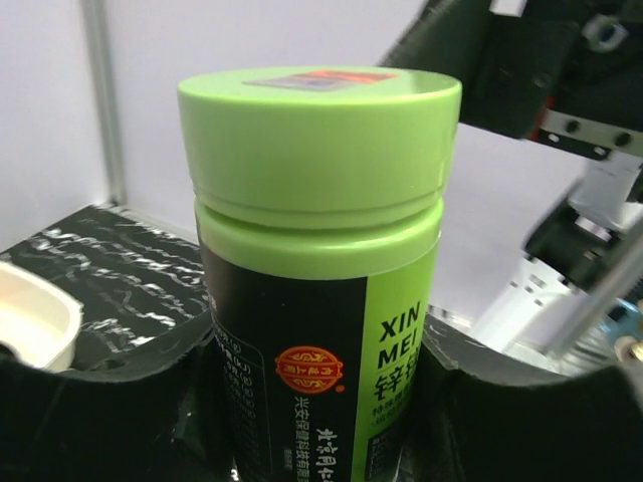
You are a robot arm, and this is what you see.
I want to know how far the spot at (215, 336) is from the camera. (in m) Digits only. 0.094
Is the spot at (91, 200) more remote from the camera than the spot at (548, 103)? Yes
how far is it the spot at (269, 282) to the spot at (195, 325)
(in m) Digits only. 0.046
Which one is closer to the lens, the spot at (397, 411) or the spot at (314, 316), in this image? spot at (314, 316)
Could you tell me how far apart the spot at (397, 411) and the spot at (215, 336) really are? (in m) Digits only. 0.047
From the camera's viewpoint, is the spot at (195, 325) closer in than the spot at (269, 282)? No
